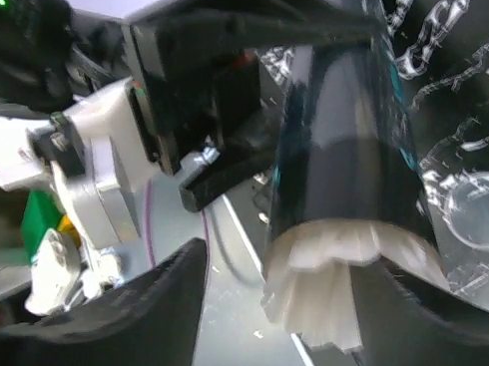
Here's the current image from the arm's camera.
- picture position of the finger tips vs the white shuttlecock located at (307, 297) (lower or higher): higher
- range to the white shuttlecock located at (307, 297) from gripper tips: 2.3 centimetres
